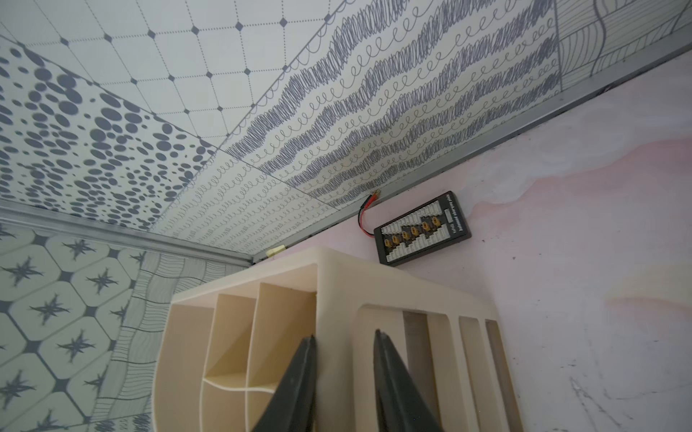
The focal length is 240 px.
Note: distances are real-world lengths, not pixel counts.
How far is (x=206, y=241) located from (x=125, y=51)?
1.586ft

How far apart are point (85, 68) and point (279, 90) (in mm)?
206

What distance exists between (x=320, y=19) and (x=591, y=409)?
1.393ft

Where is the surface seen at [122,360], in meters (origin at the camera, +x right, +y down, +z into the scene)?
(-0.457, 0.290, 0.502)

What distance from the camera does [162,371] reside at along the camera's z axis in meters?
0.189

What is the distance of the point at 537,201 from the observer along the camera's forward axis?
29.5 cm

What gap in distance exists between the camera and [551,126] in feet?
1.011

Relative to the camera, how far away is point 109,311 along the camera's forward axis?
1.682ft

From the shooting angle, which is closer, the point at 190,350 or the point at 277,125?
the point at 190,350

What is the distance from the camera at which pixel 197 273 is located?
0.667 m

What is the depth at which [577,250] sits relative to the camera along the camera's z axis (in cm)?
25.8

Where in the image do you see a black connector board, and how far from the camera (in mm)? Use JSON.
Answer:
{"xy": [423, 228], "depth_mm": 369}

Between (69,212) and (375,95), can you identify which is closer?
(375,95)

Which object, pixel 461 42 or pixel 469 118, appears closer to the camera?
pixel 461 42

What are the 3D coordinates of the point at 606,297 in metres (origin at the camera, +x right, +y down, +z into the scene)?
(0.256, 0.078, 0.234)

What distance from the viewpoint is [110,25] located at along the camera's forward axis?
0.232 meters

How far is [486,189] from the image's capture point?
33.9cm

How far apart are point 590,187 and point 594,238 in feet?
0.175
